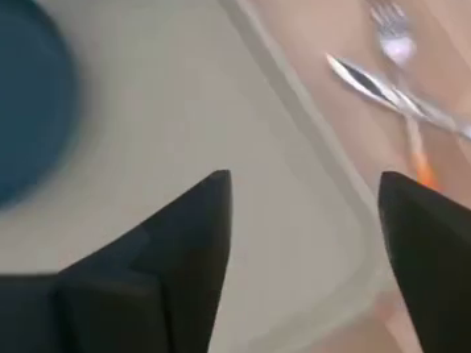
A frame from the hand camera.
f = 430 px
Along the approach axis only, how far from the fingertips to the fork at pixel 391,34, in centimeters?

27.6 cm

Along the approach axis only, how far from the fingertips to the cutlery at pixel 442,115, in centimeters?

24.7 cm

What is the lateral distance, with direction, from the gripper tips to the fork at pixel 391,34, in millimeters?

right: 96 mm

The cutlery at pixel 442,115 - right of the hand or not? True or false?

true

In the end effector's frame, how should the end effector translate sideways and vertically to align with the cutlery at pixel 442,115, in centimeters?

right: 13.9 cm, then down: 6.5 cm

